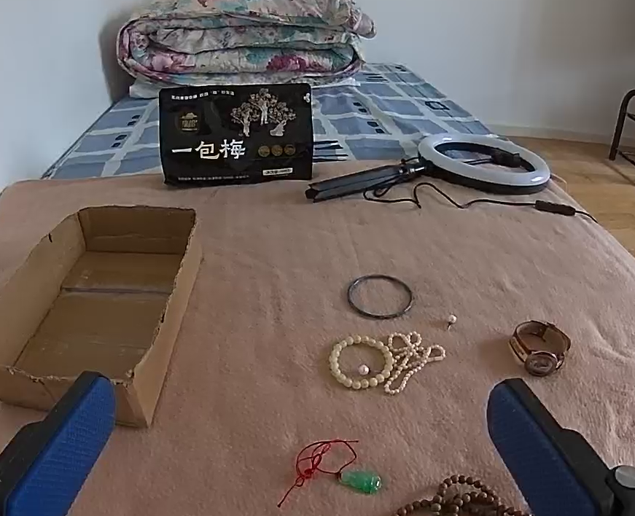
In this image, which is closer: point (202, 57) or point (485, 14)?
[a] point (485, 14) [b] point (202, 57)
[b]
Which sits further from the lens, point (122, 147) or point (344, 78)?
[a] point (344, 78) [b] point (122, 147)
[a]
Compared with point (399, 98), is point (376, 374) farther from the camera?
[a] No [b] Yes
[a]
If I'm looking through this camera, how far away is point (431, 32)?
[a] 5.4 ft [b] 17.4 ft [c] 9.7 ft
[a]
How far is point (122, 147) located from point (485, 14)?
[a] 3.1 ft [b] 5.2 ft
[b]
